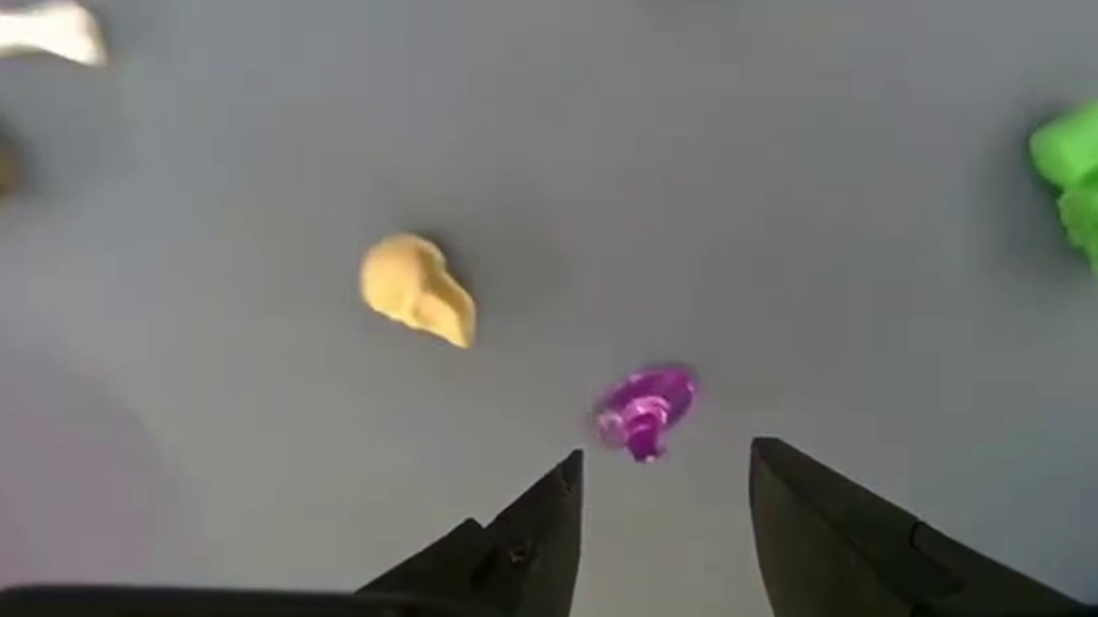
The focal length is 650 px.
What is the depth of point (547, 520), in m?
0.074
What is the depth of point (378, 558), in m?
0.159
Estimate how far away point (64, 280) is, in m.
0.135
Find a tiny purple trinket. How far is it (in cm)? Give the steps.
Position in the image: (646, 403)
Endpoints: (620, 446), (668, 366)
Apparent size = sqrt((668 - 620)**2 + (446 - 366)**2) = 93 px
Physical size ~ 2.0 cm
Distance = focal length * physical size / apparent size = 650 * 2.0 / 93 = 14.0 cm
